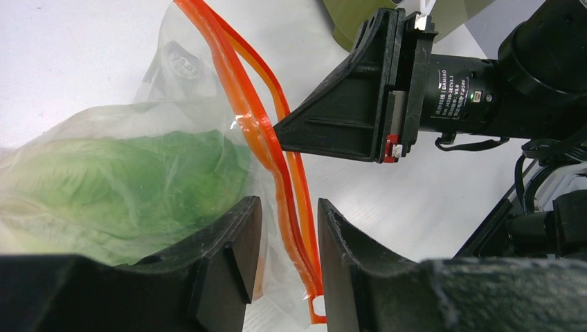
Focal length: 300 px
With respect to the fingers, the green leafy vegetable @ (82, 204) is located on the left.
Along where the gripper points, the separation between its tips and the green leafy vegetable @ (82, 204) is 5.4 centimetres.
